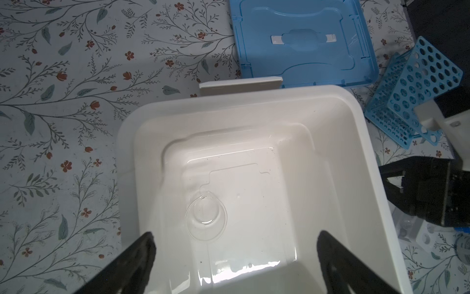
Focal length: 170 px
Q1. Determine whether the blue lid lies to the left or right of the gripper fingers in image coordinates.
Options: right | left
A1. right

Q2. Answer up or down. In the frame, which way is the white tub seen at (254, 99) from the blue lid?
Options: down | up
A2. down

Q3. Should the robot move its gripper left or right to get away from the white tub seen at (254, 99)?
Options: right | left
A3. left

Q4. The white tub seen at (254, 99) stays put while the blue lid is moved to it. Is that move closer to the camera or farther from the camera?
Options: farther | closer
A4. closer

